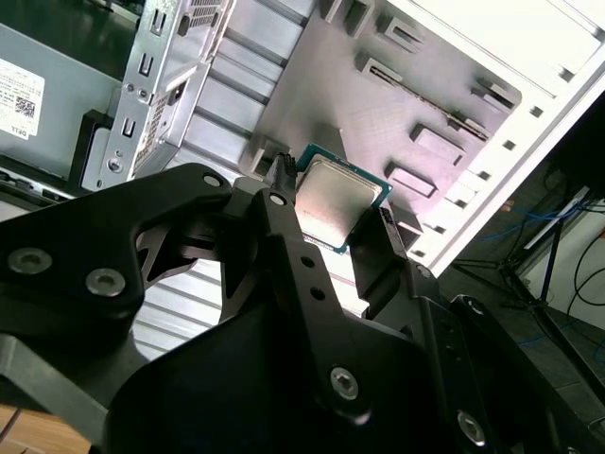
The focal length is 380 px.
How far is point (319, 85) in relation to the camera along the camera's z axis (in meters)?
0.358

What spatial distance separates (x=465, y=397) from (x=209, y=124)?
0.361m

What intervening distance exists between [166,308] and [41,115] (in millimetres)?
346

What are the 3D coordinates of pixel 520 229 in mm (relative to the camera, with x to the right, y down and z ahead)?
(845, 17, 1434)

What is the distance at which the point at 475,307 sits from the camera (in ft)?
0.382

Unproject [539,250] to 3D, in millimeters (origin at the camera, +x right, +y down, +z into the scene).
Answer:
(851, 90, 1327)

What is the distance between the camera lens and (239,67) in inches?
13.96

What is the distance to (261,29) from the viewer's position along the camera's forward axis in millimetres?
338

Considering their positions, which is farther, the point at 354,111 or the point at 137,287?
the point at 354,111

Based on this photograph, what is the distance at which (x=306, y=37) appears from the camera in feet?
1.104

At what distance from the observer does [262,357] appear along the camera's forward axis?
2.75 inches

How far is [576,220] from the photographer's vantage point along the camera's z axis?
1.264 meters

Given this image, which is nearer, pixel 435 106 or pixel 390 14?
pixel 390 14

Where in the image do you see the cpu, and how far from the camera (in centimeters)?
[336, 202], 15.1 centimeters

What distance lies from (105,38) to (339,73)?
208 millimetres

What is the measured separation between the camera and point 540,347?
179.8cm

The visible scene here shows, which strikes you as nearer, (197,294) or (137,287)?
(137,287)

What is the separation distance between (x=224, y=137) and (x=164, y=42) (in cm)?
20.3
